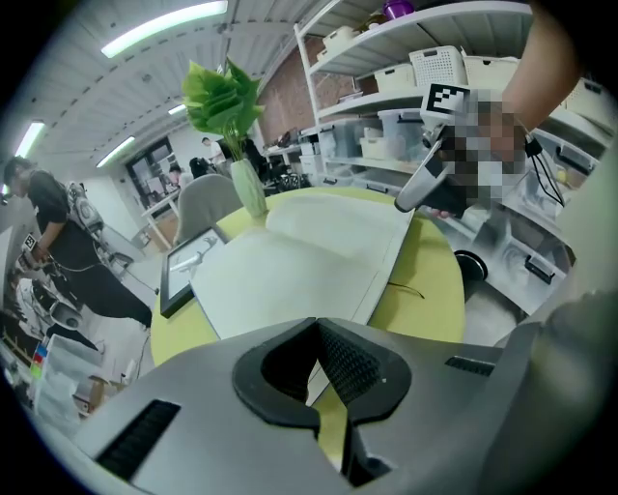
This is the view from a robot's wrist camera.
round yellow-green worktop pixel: <430, 291>
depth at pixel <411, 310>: 11.7 cm
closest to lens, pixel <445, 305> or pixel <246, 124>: Pixel <445, 305>
